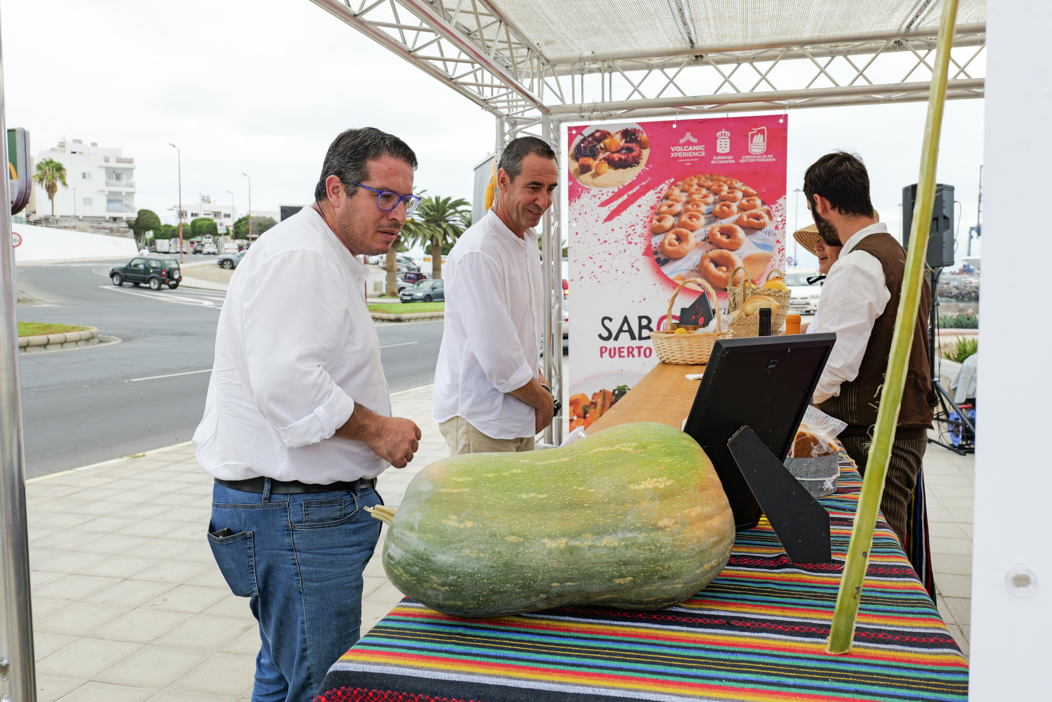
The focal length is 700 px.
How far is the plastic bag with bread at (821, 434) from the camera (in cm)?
164.6
